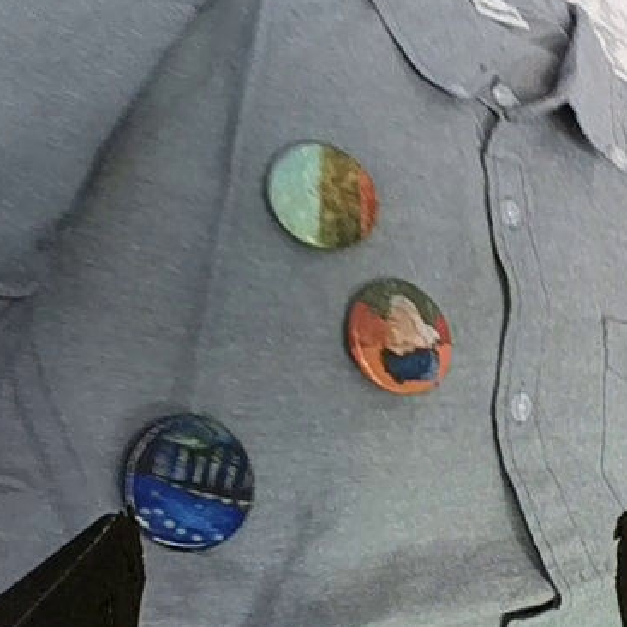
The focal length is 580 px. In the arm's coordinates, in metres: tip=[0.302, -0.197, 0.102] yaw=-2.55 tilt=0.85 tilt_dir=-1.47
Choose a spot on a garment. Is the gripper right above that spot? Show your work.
Garment: at (50, 249)
Spot straight below the gripper: (243, 492)
Offset right in the picture ≈ -0.068 m
Offset up in the picture ≈ 0.075 m
Picture right, in the arm's axes = (cos(yaw), sin(yaw)) = (cos(-2.55), sin(-2.55)) = (-0.830, -0.558)
Picture up, in the arm's axes = (-sin(yaw), cos(yaw)) = (0.558, -0.830)
Move = offset right × picture right + offset up × picture up = -0.068 × (-0.830, -0.558) + 0.075 × (0.558, -0.830) = (0.098, -0.024) m
Target = tip + move = (0.302, -0.197) + (0.098, -0.024) = (0.400, -0.221) m
Length of the move = √(0.098² + (-0.024)²) = 0.101 m
Lined up (within 0.02 m)? 0.101 ≥ 0.02, so no
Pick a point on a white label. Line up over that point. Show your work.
White label: at (489, 7)
Spot straight below the gripper: (243, 492)
Offset right in the picture ≈ 0.124 m
Offset up in the picture ≈ 0.238 m
Picture right, in the arm's axes = (cos(yaw), sin(yaw)) = (cos(-2.55), sin(-2.55)) = (-0.830, -0.558)
Picture up, in the arm's axes = (-sin(yaw), cos(yaw)) = (0.558, -0.830)
Move = offset right × picture right + offset up × picture up = 0.124 × (-0.830, -0.558) + 0.238 × (0.558, -0.830) = (0.030, -0.267) m
Target = tip + move = (0.302, -0.197) + (0.030, -0.267) = (0.332, -0.464) m
Length of the move = √(0.030² + (-0.267)²) = 0.269 m
Lined up before moving (within 0.02 m)? 0.269 ≥ 0.02, so no
